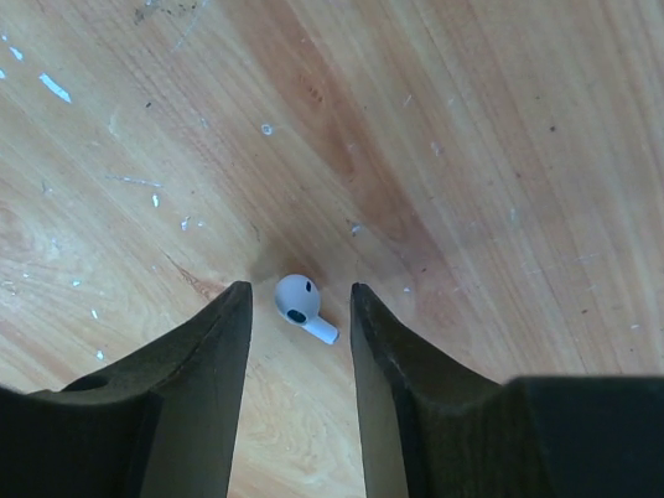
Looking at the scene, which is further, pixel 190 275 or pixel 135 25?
pixel 190 275

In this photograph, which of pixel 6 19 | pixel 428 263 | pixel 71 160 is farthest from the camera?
pixel 428 263

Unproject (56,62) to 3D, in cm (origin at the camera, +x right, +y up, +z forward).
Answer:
(-6.8, 4.6, 11.4)

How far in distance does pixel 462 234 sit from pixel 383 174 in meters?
0.03

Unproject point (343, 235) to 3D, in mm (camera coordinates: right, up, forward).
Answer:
(3, 4, 146)

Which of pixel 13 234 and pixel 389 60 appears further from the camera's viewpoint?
pixel 13 234

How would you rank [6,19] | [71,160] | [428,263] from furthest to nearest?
[428,263] → [71,160] → [6,19]

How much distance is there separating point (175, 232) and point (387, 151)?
0.221ft

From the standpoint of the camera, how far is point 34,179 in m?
0.13

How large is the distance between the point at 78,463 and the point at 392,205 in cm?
10.5

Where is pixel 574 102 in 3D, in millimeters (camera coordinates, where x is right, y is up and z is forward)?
(61, 37, 121)

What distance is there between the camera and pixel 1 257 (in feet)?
0.49

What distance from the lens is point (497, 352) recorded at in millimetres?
176

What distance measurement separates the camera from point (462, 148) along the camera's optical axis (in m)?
0.13

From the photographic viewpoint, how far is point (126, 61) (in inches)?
4.50

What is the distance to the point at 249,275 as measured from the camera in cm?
15.5

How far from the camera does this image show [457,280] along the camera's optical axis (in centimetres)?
15.6

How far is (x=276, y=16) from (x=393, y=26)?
0.089 ft

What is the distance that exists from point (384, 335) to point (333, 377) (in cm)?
8.9

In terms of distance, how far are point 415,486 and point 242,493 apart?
203mm

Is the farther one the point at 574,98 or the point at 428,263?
the point at 428,263

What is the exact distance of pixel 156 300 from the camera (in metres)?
0.16

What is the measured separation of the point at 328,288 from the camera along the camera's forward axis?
0.518 ft
